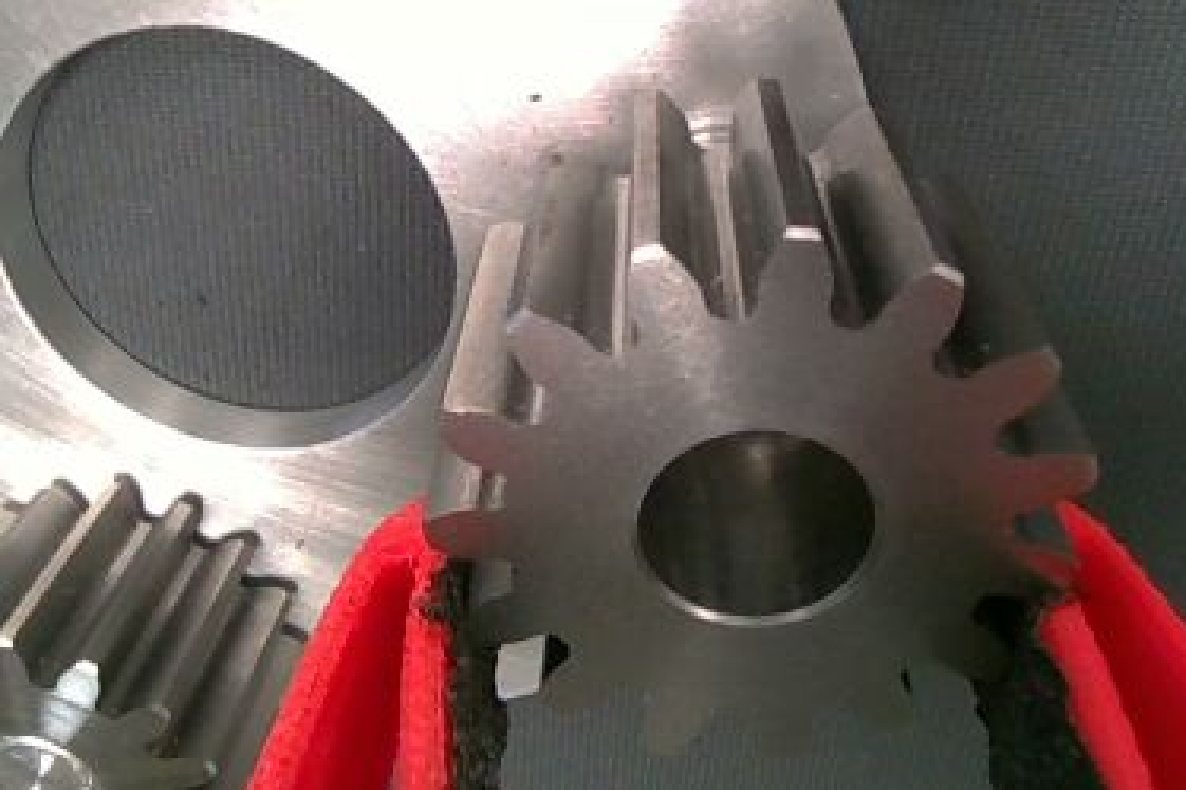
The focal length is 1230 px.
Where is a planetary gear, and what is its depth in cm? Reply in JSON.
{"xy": [746, 471], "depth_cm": 8.6}
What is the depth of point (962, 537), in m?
0.076
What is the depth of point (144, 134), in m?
0.131
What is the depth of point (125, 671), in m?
0.129
